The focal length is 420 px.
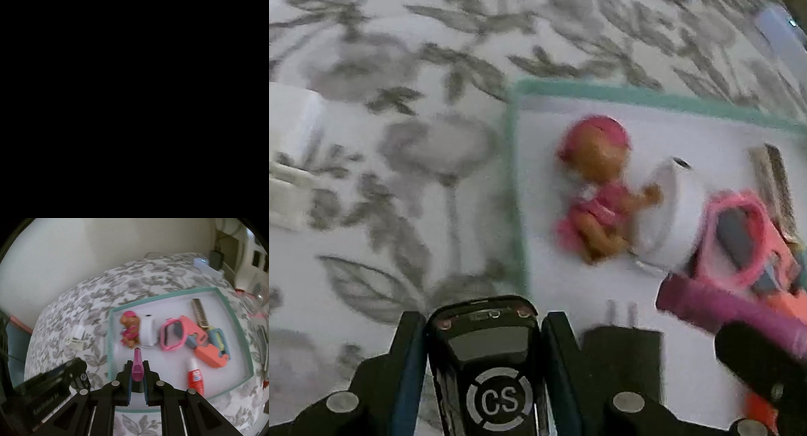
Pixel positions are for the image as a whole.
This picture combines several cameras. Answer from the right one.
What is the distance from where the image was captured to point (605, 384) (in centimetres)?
8.8

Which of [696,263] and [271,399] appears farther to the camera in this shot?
[696,263]

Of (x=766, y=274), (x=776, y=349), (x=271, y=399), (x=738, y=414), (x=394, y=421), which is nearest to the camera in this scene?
(x=394, y=421)

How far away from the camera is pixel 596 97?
25.4 cm

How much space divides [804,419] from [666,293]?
95mm

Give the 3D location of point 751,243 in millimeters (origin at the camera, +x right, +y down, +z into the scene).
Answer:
(138, 16, 247)

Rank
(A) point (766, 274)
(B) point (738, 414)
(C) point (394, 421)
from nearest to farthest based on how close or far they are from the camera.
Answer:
(C) point (394, 421), (B) point (738, 414), (A) point (766, 274)

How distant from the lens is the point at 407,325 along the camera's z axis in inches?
4.27

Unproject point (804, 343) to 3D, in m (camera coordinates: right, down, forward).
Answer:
(0.107, 0.048, 0.138)

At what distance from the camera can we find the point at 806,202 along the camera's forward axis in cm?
30.9

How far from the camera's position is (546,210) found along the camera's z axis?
23.6cm

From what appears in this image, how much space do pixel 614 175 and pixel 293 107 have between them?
0.582ft

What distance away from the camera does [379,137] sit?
22.7 centimetres

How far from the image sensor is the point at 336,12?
250 mm

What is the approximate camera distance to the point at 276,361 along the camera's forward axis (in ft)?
0.557

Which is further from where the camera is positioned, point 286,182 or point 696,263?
point 696,263

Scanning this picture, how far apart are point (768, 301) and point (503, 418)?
219mm

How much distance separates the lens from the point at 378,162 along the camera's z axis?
0.728 ft

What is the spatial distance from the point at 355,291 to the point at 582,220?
0.396 feet

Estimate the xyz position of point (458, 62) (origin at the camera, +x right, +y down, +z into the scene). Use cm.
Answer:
(-5.0, -10.2, 26.0)

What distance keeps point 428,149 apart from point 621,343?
0.148m

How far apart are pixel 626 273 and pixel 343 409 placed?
0.613 feet

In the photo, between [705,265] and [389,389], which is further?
[705,265]
